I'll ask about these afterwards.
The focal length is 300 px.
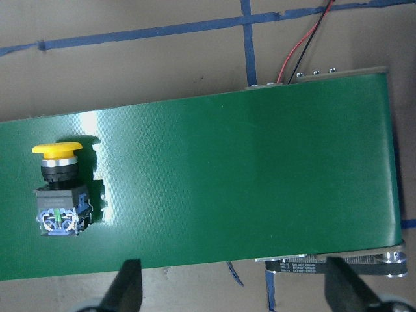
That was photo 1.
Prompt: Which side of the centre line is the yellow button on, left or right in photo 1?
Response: left

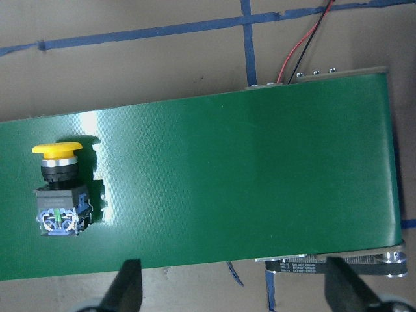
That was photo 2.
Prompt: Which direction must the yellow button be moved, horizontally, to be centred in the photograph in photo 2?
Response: right

